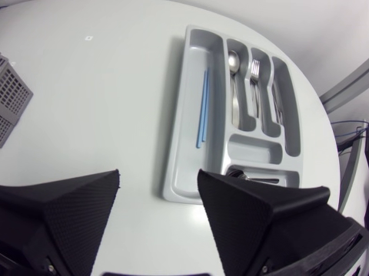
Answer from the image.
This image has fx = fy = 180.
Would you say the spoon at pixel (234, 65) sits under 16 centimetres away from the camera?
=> no
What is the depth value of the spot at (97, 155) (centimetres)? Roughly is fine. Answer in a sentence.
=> The estimated depth of the spot at (97, 155) from the camera is 26 centimetres.
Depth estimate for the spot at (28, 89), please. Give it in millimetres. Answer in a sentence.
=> Measured from the camera, the spot at (28, 89) is 234 millimetres away.
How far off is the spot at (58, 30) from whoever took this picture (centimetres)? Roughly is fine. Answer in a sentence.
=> Measured from the camera, the spot at (58, 30) is 32 centimetres away.
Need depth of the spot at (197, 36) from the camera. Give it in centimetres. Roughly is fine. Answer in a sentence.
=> The camera sees the spot at (197, 36) at a depth of 35 centimetres.
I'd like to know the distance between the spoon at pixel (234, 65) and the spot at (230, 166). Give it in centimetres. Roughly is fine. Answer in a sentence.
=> In the real scene, the spoon at pixel (234, 65) and the spot at (230, 166) are separated by 24 centimetres, point to point.
